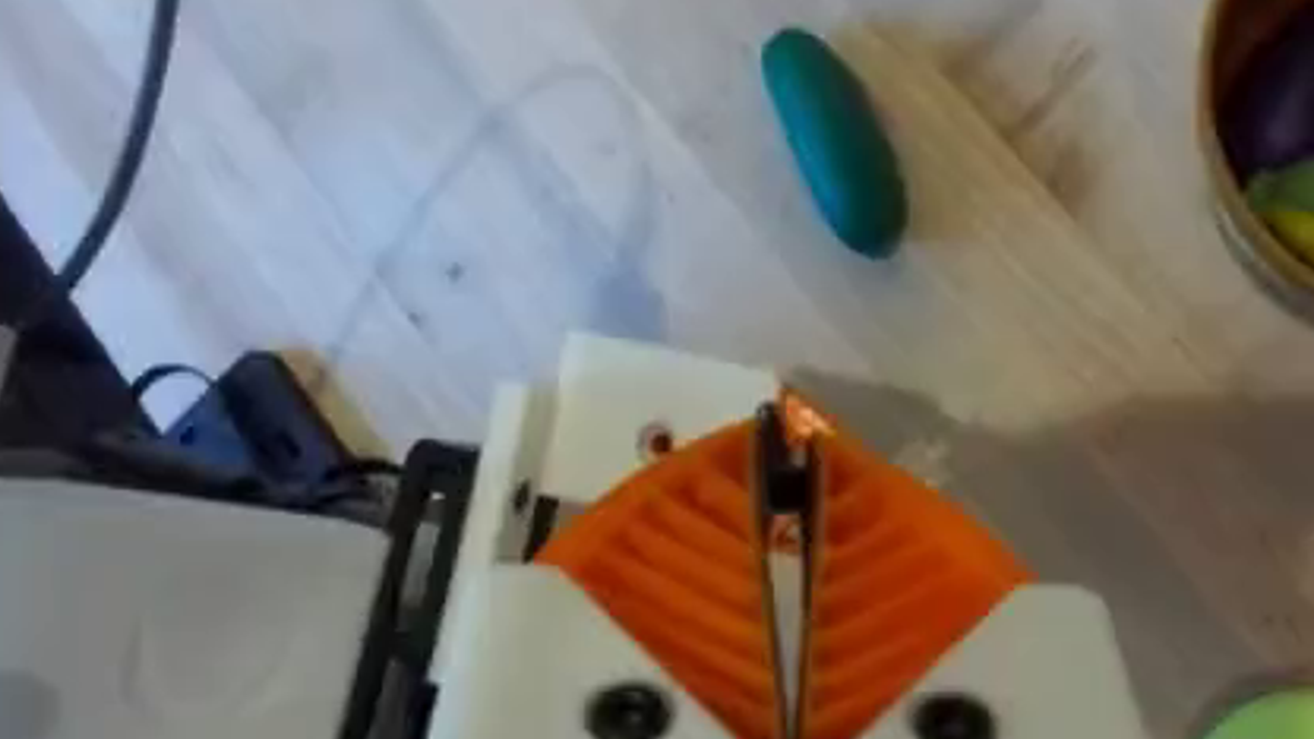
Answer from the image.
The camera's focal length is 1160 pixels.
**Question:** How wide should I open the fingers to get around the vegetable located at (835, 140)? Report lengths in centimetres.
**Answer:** 3.2 cm.

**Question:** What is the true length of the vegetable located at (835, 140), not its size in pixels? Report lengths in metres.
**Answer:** 0.090 m.

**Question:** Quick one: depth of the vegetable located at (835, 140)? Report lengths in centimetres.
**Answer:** 40.2 cm.

